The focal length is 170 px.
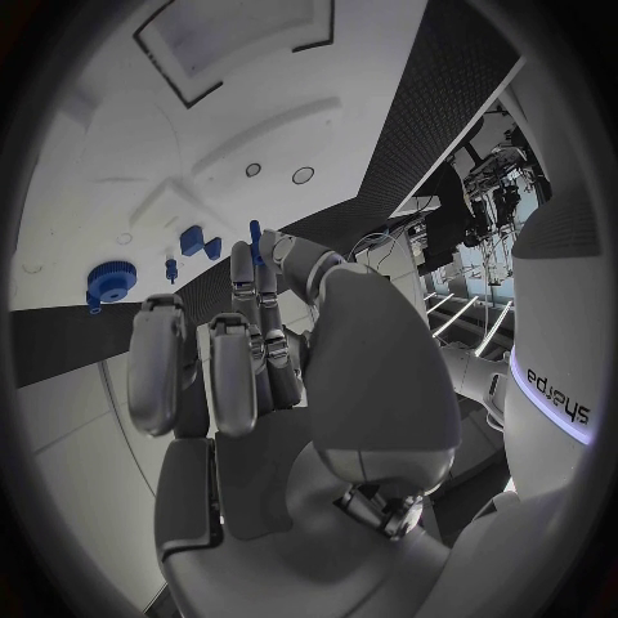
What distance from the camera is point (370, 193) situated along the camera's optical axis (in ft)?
0.858

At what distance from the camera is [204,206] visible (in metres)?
0.129

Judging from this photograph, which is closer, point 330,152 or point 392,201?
point 330,152

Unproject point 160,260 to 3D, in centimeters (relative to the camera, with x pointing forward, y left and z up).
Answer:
(16.8, 17.7, 4.7)

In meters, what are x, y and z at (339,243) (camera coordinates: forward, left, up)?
(0.546, -0.115, 0.169)

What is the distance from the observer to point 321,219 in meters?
0.296

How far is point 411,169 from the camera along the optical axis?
211mm

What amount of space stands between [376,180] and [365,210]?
0.114 meters

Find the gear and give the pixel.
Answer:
(110, 278)

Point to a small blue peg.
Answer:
(254, 237)

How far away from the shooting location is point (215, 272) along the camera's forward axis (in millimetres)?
308

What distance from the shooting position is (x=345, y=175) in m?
0.182

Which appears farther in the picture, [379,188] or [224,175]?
[379,188]

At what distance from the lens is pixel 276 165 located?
126 mm

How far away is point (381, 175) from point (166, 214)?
0.269 metres

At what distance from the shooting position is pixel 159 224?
0.117 metres

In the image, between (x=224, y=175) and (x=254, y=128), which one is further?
(x=224, y=175)

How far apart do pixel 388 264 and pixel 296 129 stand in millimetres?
1312

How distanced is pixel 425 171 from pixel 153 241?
1.318ft
